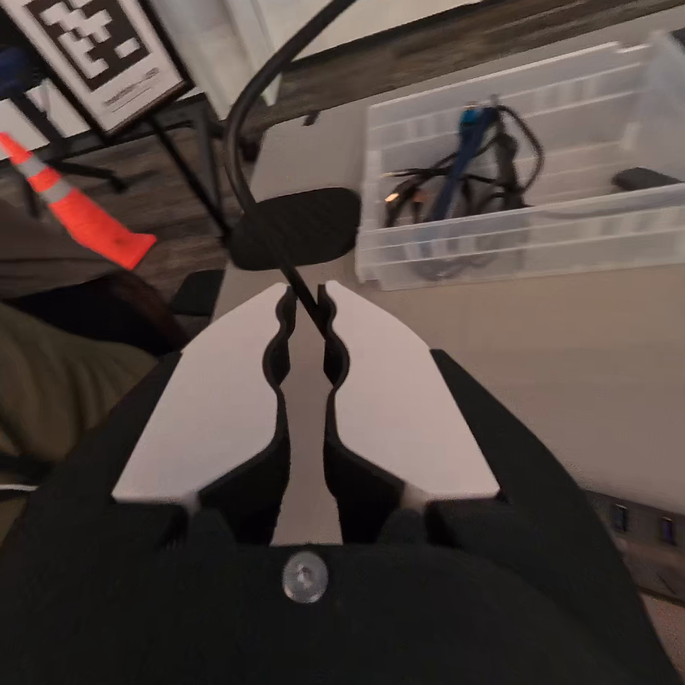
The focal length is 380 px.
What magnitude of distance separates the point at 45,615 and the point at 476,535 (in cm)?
6.0

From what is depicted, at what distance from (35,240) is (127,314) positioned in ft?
0.642

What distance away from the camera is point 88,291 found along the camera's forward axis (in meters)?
0.624

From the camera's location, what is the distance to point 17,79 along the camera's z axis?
1.163 meters

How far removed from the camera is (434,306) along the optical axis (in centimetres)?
39.6

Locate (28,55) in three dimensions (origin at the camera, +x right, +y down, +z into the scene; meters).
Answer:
(-0.562, -0.516, 0.595)

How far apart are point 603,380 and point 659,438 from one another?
0.163ft

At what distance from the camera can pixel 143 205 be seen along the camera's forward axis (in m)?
2.077

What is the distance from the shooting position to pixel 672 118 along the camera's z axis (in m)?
0.354

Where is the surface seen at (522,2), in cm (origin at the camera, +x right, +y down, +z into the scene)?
(102.3, -197.4, 212.9)

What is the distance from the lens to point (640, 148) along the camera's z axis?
40.9 centimetres

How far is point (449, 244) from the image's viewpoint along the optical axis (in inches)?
13.44

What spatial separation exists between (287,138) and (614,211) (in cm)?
52.9

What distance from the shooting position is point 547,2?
2.057 metres

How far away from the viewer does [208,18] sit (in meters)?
2.046

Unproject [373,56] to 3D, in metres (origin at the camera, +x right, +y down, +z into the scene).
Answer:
(0.188, -1.825, 2.289)

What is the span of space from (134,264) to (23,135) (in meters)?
2.167

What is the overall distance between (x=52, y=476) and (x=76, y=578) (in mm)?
21
